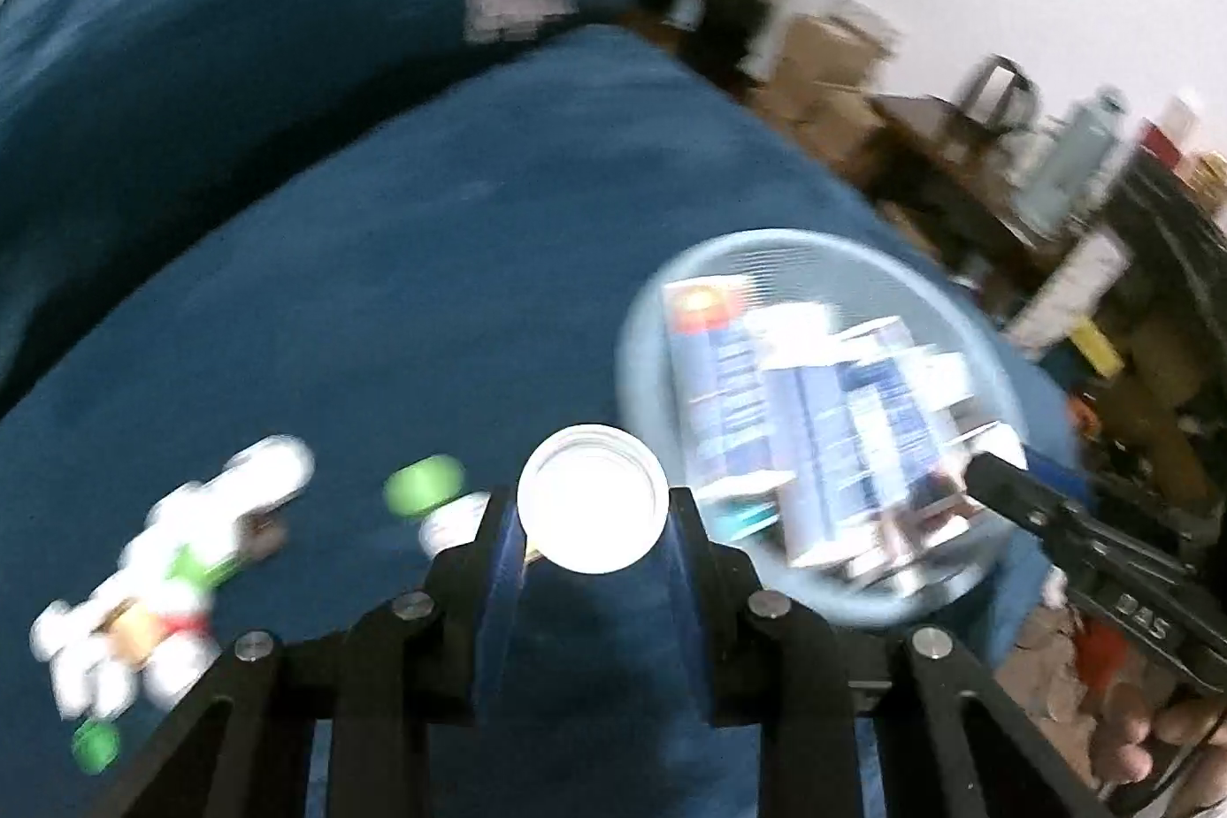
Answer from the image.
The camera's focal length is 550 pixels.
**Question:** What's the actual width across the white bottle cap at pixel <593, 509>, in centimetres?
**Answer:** The estimated width of the white bottle cap at pixel <593, 509> is 3.3 cm.

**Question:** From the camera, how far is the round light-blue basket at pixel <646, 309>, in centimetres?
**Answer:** From the viewpoint of this photo, the round light-blue basket at pixel <646, 309> is 29.3 cm away.

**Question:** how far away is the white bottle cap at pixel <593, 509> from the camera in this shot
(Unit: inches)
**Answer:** In this image, the depth of the white bottle cap at pixel <593, 509> is roughly 4.5 in.

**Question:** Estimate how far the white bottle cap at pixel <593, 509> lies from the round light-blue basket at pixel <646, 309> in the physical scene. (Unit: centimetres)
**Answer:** The round light-blue basket at pixel <646, 309> and the white bottle cap at pixel <593, 509> sit about 19.0 cm from each other.

